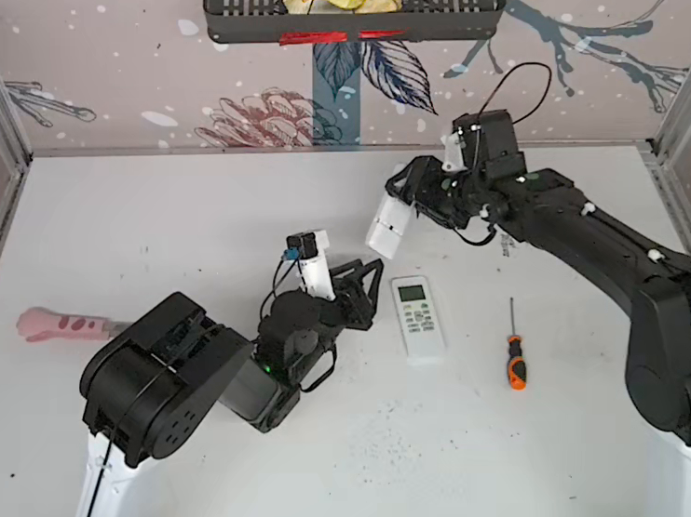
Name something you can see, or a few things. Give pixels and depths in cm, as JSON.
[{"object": "orange black screwdriver", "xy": [518, 370], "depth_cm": 94.6}]
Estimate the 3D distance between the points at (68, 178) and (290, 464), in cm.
68.0
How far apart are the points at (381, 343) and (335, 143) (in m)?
0.438
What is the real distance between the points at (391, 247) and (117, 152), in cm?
58.8
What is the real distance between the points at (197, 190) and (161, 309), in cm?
64.5
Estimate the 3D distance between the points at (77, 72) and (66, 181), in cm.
21.4
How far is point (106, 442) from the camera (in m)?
0.574
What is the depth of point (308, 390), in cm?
86.9
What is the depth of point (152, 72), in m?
1.157
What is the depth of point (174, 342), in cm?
63.2
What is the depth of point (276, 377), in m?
0.816
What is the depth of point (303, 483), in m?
0.855
